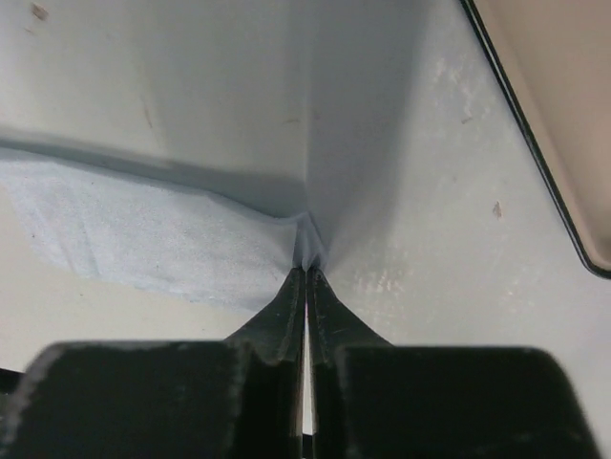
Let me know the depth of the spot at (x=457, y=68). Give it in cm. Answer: about 9.5 centimeters
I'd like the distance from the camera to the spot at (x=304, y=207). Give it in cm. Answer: about 13.3 centimeters
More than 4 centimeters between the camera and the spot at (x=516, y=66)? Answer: yes
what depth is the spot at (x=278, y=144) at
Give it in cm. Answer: about 11.9 centimeters
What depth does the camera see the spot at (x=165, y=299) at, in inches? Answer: about 7.3 inches
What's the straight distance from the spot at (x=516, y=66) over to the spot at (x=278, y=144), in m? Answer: about 0.068 meters
